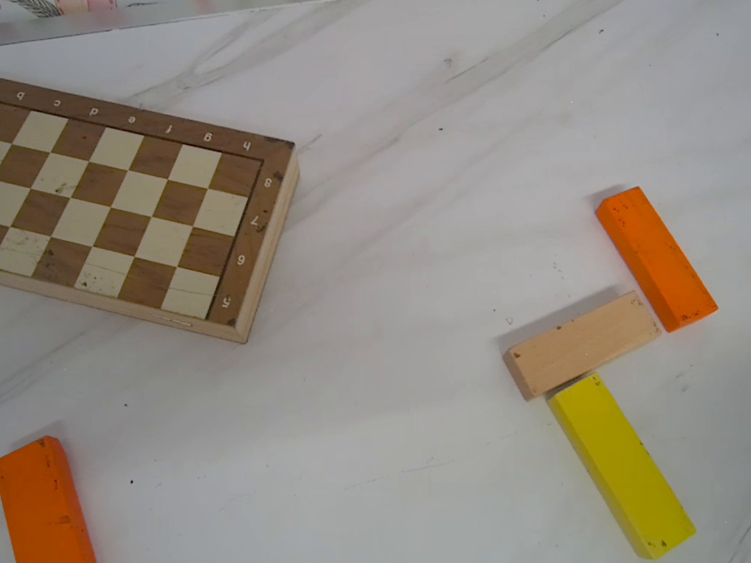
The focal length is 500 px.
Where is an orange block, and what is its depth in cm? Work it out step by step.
Pixel: (671, 284)
Endpoints: (617, 194), (693, 321)
Span in the image = √((693 − 617)² + (321 − 194)²) = 148 px
Actual span ≈ 8.8 cm
Depth = focal length × actual span / span in the image = 500 × 8.8 / 148 = 29.7 cm
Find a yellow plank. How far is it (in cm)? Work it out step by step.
Pixel: (642, 499)
Endpoints: (595, 483), (646, 451)
Span in the image = √((646 − 595)² + (483 − 451)²) = 60 px
Actual span ≈ 3.2 cm
Depth = focal length × actual span / span in the image = 500 × 3.2 / 60 = 26.7 cm
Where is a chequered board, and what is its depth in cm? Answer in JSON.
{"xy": [41, 195], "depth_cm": 29.5}
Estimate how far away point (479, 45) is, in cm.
38.7
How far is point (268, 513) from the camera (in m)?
0.27
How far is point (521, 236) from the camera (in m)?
0.33
